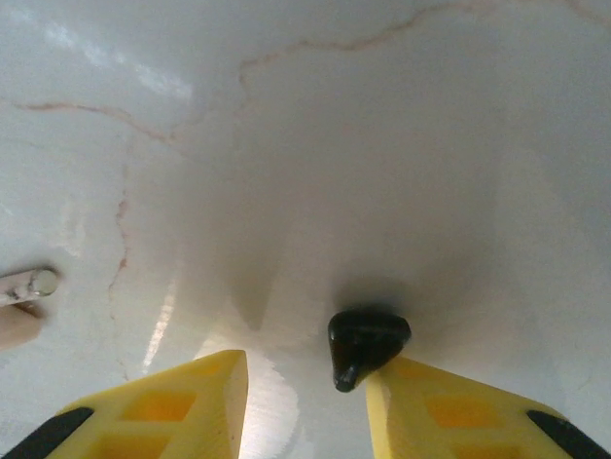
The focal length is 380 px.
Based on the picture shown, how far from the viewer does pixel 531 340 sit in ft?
0.280

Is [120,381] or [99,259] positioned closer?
[99,259]

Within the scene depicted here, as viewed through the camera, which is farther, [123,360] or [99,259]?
[123,360]

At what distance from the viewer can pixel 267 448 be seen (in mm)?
155

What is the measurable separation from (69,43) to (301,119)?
31mm

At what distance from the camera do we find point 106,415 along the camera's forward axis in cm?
6.1

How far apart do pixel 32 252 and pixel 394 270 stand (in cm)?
7.5

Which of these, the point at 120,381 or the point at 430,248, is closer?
the point at 430,248

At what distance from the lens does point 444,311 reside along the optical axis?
0.081 metres

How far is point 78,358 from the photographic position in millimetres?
112

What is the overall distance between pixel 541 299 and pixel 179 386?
0.072m

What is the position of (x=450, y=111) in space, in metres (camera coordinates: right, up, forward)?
(0.019, 0.016, 0.050)

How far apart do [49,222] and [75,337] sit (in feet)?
0.152

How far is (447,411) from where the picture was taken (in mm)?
71

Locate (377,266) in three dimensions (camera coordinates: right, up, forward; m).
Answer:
(0.014, -0.007, 0.073)

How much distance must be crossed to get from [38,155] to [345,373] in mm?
68

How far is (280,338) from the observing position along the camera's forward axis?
0.308 feet

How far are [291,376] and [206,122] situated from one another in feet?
0.259

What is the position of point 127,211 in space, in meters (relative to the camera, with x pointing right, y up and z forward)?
(-0.032, 0.003, 0.068)

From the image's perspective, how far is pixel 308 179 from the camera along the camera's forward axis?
6.0cm

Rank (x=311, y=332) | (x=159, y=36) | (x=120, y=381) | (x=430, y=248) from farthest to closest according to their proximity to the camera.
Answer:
(x=120, y=381) → (x=311, y=332) → (x=430, y=248) → (x=159, y=36)

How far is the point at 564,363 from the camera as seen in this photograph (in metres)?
0.091

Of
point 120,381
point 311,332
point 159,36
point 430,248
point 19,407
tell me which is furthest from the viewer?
point 19,407
